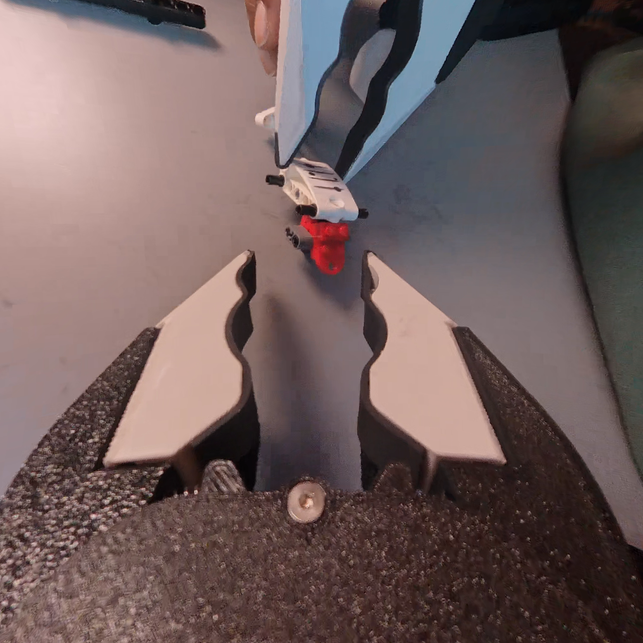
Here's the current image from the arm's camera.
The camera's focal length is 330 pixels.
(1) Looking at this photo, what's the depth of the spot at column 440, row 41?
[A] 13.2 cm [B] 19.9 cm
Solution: A
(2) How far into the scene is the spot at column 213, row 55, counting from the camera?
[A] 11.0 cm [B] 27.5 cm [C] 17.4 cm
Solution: C
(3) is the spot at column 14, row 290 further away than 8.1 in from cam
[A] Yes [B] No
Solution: B
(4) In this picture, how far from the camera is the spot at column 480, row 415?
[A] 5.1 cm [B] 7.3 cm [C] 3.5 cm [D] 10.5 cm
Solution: B
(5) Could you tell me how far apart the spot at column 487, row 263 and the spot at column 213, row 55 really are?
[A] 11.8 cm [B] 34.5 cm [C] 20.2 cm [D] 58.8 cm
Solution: C
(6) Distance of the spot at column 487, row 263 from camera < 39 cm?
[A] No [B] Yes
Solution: B
